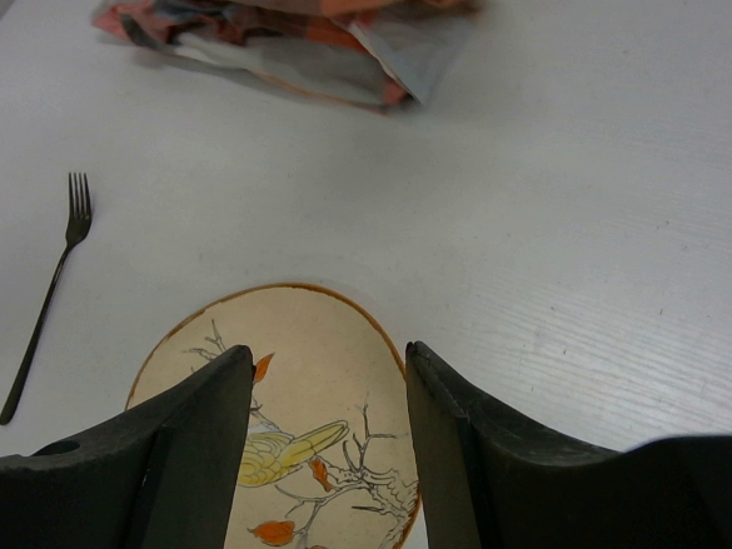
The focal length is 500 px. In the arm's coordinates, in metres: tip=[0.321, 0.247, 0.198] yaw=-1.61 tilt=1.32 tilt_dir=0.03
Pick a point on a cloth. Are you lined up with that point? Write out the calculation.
Cloth: at (358, 45)
Where the gripper would land if lowered vertically: (409, 438)
Offset right in the image: about -0.018 m
Offset up in the image: about 0.298 m
Image right, in the arm's axes = (cos(yaw), sin(yaw)) = (cos(-1.61), sin(-1.61)) = (-0.039, -0.999)
Image up, in the arm's axes = (-sin(yaw), cos(yaw)) = (0.999, -0.039)
Move = offset right * image right + offset up * image up = -0.018 * (-0.039, -0.999) + 0.298 * (0.999, -0.039) = (0.298, 0.006) m
New position = tip + move = (0.321, 0.247) + (0.298, 0.006) = (0.619, 0.253) m
Distance to move = sqrt(0.298^2 + 0.006^2) = 0.298 m
Lined up (within 0.02 m)? 0.298 >= 0.02, so no
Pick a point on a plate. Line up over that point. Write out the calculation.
Plate: at (324, 508)
Where the gripper would land if lowered vertically: (409, 438)
Offset right in the image: about -0.051 m
Offset up in the image: about -0.038 m
Image right, in the arm's axes = (cos(yaw), sin(yaw)) = (cos(-1.61), sin(-1.61)) = (-0.039, -0.999)
Image up, in the arm's axes = (-sin(yaw), cos(yaw)) = (0.999, -0.039)
Move = offset right * image right + offset up * image up = -0.051 * (-0.039, -0.999) + (-0.038) * (0.999, -0.039) = (-0.036, 0.052) m
New position = tip + move = (0.321, 0.247) + (-0.036, 0.052) = (0.285, 0.299) m
Distance to move = sqrt((-0.036)^2 + 0.052^2) = 0.063 m
Lined up before the move (within 0.02 m)? 0.063 >= 0.02, so no
